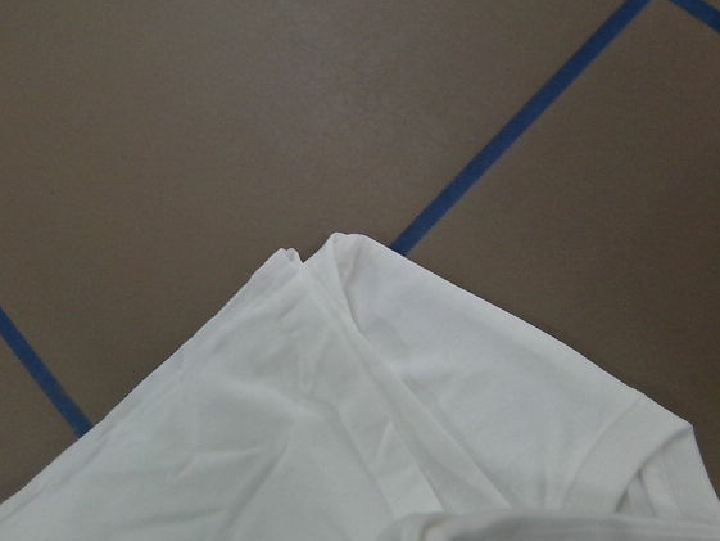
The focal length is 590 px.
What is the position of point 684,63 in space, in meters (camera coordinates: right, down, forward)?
(0.168, -0.107, 0.304)

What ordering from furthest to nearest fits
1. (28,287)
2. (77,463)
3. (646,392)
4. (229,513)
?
(28,287), (77,463), (229,513), (646,392)

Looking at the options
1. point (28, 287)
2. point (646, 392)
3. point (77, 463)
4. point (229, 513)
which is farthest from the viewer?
point (28, 287)

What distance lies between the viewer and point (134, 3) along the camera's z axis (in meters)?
0.390

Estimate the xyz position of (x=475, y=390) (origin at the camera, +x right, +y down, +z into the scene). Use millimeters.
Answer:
(56, 57, 284)

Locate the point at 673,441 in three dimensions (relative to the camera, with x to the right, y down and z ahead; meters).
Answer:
(0.141, 0.077, 0.264)

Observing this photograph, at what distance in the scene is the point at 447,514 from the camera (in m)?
0.246

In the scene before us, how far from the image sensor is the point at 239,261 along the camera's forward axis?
33.1 cm

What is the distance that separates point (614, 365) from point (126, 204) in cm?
28.2

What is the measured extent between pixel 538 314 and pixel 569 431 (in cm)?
5.7

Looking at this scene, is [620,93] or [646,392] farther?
[620,93]

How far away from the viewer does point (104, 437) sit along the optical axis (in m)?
0.324

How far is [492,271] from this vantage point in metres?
0.300

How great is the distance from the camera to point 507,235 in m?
0.303

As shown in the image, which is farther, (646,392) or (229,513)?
(229,513)

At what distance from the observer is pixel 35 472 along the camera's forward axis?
12.94 inches

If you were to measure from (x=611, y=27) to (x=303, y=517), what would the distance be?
0.300m

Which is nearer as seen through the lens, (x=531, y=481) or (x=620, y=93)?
(x=531, y=481)

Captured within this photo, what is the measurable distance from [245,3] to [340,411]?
25.5cm

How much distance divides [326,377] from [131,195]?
0.534ft

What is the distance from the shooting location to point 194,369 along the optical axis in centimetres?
32.1

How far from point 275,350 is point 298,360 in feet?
0.046

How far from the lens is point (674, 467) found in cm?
26.2
